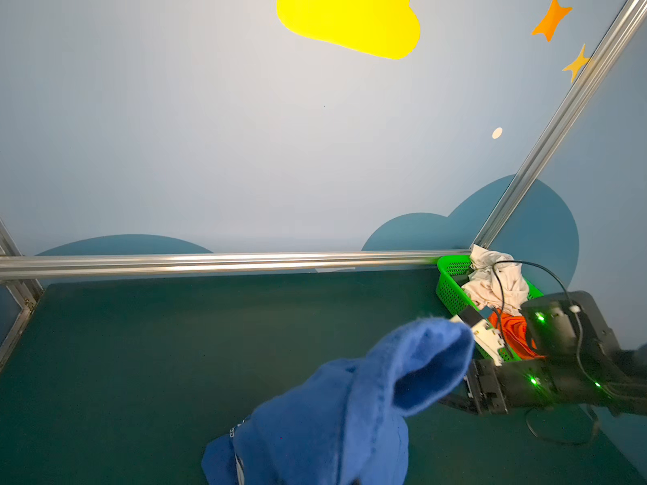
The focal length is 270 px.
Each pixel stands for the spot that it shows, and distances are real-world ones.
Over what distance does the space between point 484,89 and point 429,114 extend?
0.12m

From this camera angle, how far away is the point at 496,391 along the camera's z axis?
0.35 meters

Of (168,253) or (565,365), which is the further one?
(168,253)

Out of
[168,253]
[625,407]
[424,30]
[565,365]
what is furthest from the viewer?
[168,253]

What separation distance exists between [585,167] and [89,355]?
3.501 feet

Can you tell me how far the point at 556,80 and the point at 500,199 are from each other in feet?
0.92

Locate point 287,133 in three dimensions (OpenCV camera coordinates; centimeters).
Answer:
(-7.0, -19.0, 51.9)

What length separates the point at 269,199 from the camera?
1.966 feet

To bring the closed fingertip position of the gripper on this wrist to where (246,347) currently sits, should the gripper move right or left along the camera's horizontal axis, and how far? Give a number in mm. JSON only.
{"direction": "left", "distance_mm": 149}

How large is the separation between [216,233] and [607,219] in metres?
0.86

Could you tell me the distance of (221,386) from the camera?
462mm

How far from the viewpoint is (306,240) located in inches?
27.47

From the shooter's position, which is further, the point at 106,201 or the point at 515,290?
the point at 515,290

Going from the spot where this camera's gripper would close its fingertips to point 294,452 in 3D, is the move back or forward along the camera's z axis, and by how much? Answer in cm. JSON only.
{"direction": "back", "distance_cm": 2.3}

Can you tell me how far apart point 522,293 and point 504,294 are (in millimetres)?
43

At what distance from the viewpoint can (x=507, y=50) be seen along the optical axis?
0.53 meters

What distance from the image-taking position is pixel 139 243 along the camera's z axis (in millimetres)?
566

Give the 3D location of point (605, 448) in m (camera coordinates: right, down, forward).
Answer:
(0.567, 0.387, 0.539)

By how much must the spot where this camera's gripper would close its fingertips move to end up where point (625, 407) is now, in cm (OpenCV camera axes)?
(31.6, 10.5, 18.9)

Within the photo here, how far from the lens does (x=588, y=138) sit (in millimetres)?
626

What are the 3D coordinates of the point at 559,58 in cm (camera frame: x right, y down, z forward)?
(47.1, -34.2, 57.0)

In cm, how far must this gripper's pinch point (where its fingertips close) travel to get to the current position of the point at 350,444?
2.4

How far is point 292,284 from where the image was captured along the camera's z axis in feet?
2.21

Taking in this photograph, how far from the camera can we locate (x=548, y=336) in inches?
13.04

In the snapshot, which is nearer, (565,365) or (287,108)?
(565,365)

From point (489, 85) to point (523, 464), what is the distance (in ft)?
2.21

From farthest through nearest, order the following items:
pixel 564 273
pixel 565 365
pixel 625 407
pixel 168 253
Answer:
1. pixel 564 273
2. pixel 168 253
3. pixel 565 365
4. pixel 625 407
